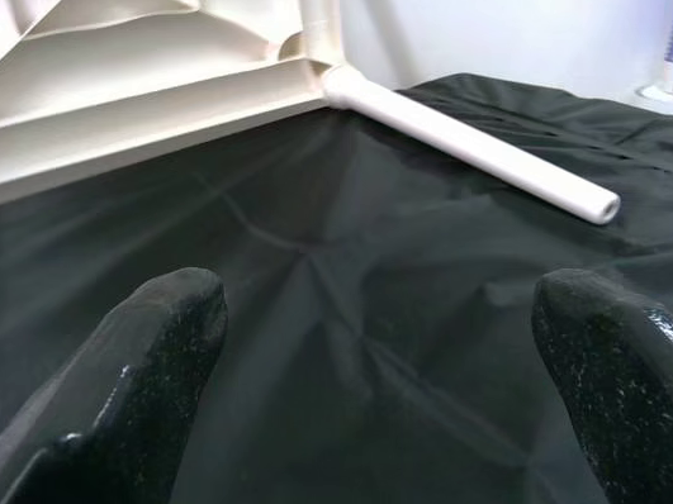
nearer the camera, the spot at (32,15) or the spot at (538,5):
spot at (32,15)
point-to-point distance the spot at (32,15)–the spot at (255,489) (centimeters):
42.2
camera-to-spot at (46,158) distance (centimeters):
46.8
